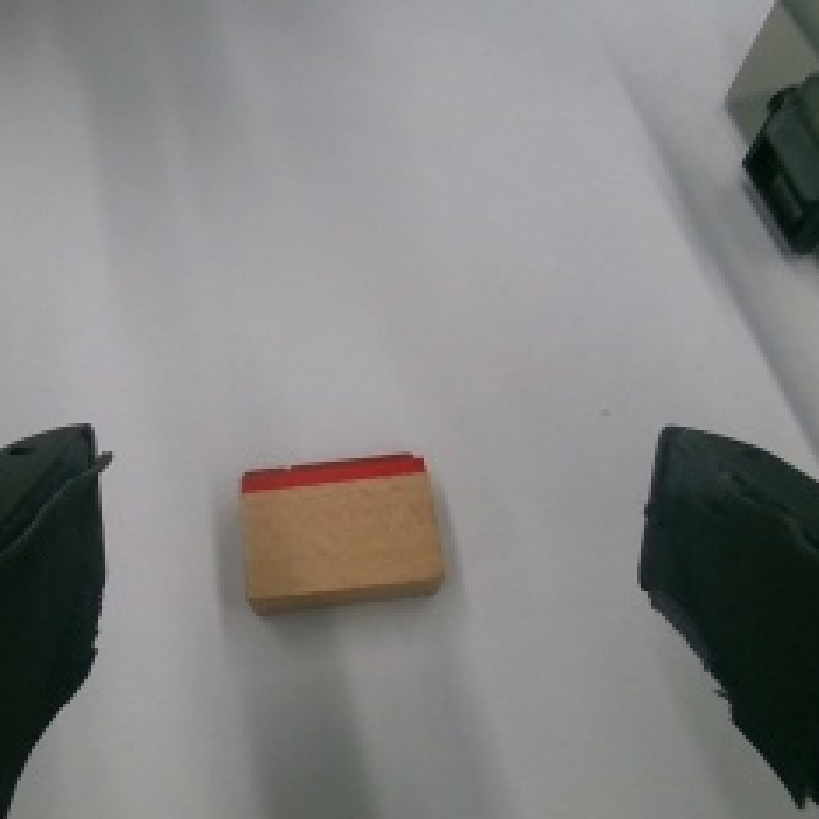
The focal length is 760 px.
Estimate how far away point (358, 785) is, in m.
0.134
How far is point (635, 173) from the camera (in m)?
0.184
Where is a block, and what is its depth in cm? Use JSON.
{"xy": [341, 533], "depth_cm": 13.7}
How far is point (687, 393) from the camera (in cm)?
16.0
